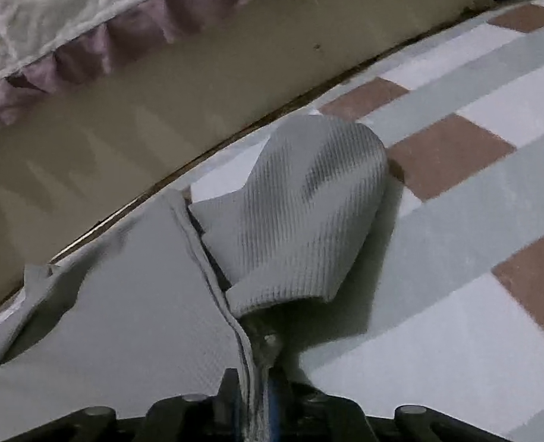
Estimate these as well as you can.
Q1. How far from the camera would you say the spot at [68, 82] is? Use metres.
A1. ~0.378 metres

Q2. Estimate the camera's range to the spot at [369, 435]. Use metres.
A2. ~0.076 metres

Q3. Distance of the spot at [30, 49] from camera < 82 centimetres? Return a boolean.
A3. True

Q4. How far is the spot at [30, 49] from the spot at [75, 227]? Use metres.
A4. ~0.205 metres

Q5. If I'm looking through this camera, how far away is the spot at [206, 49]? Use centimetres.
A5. ~39.7 centimetres

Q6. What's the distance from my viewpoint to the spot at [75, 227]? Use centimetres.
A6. ~46.0 centimetres

